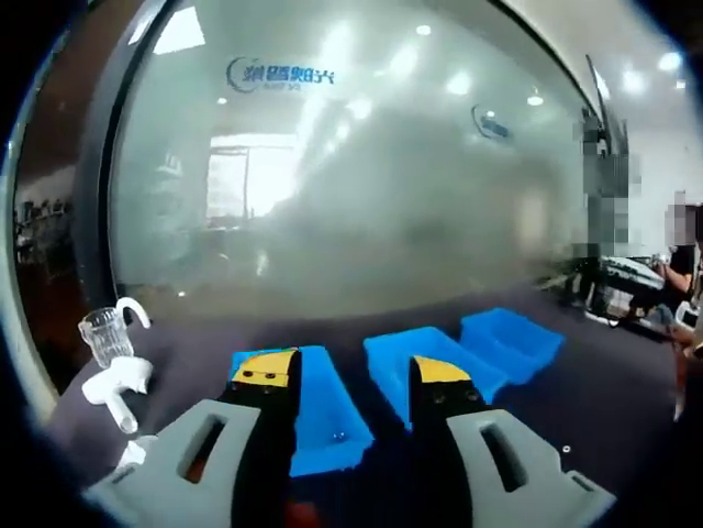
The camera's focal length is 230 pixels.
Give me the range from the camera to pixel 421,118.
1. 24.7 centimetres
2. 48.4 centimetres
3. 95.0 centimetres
2. 48.4 centimetres
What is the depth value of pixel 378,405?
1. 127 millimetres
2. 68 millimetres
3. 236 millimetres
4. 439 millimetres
3. 236 millimetres
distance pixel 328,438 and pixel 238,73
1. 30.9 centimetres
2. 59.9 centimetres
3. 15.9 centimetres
2. 59.9 centimetres
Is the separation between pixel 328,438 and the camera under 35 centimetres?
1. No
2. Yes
2. Yes
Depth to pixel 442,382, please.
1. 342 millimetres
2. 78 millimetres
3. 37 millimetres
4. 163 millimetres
2. 78 millimetres
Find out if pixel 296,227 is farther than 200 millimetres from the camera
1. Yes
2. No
1. Yes
